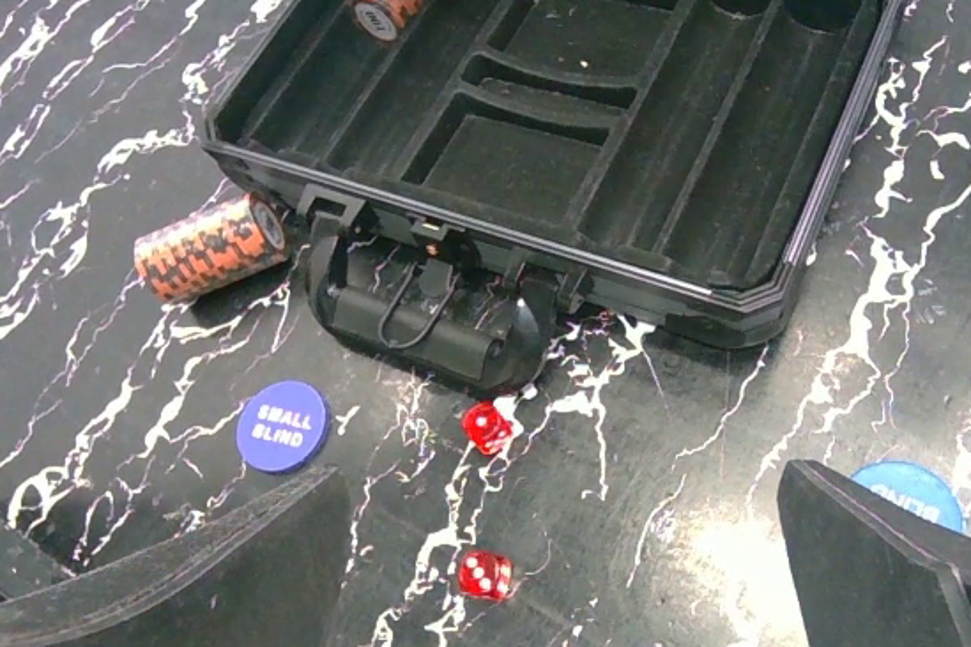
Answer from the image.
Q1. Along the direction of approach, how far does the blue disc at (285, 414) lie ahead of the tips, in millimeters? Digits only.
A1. 150

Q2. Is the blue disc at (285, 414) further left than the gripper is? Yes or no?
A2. Yes.

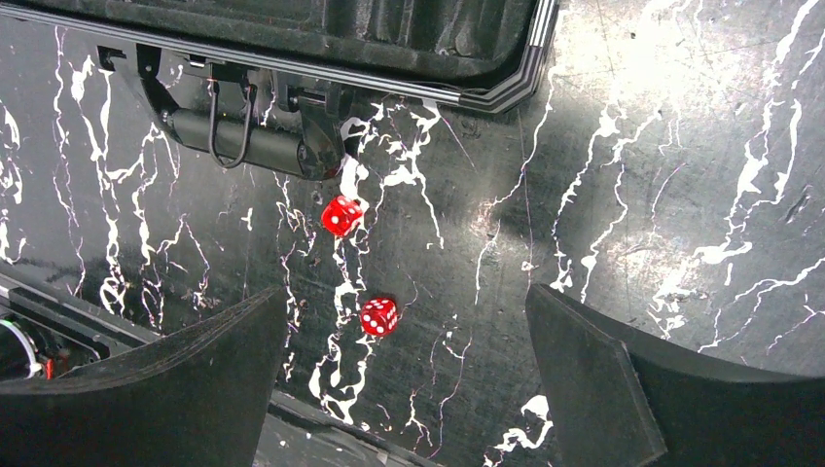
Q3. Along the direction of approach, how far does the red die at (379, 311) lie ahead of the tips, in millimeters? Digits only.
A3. 46

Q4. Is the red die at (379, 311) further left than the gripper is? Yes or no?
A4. Yes.

